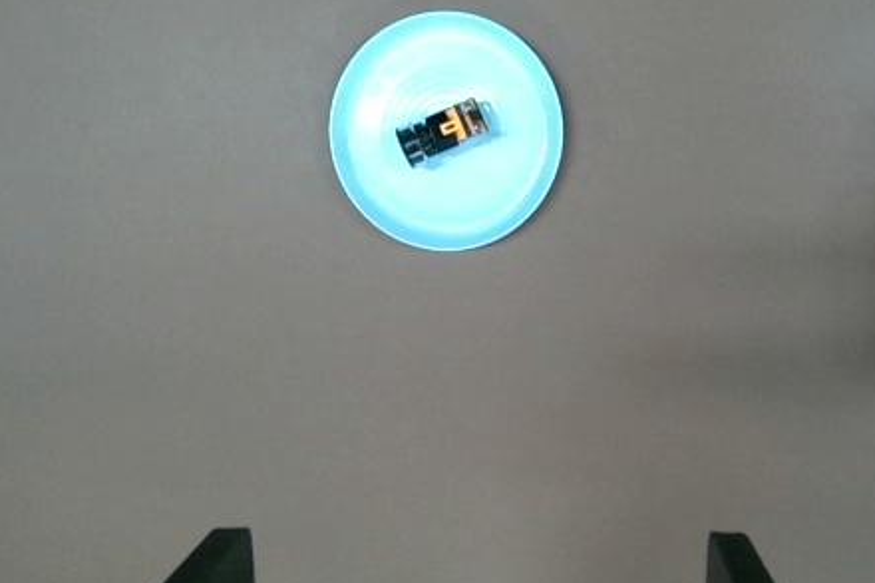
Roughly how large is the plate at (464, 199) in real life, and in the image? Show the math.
Actual size ≈ 18.4 cm
Opposite edges: (445, 12), (445, 249)
Size in pixels = 249 − 12 = 237 px
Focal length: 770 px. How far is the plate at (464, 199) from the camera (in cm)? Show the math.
Depth = focal length × actual size ÷ size in pixels = 770 × 18.4 ÷ 237 = 59.8 cm
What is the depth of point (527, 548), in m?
0.677
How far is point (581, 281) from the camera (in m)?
0.635
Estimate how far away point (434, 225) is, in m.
0.628
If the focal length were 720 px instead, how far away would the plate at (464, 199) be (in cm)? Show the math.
Depth = focal length × actual size ÷ size in pixels = 720 × 18.4 ÷ 237 = 55.9 cm
